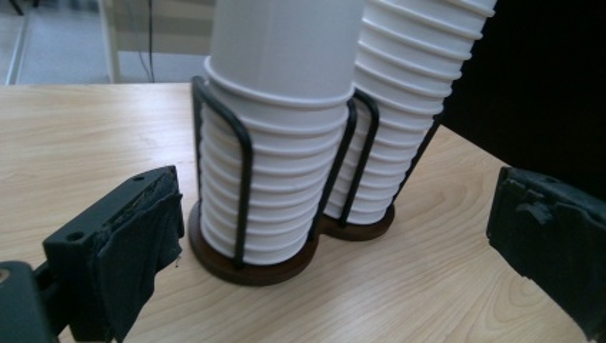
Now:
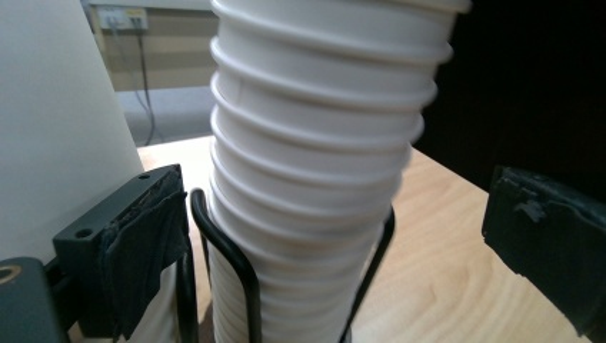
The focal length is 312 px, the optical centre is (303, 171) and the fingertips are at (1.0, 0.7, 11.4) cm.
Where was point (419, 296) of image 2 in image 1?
[433, 196]
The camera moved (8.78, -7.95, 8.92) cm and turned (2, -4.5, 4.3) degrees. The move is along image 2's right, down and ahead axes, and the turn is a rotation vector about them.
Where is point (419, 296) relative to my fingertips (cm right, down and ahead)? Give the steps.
Same point in image 1: (433, 196)
Lens distortion: small
Without the rotation = (433, 196) rotated by (-2, 4.5, -4.3) degrees = (465, 197)
Disparity in y = 197 - 296 = -99 px
Pixels from centre = 197 - 171 = 26 px
Depth = (focal length * move down - pixels from centre * move ahead) / disparity = (312 * (-7.95) - 26 * 8.92) / (-99) = (-2480.4 - 231.92) / (-99) = -2712.32 / (-99) = 27.4 cm
Right of the camera ≈ 10.3 cm
Down from the camera ≈ 11.1 cm
From the fingertips = (right, down, depth) - fingertips = (10.3, 11.1, 27.4) - (1.0, 0.7, 11.4) = (9.3, 10.4, 16.0) cm
Between the fingers? no
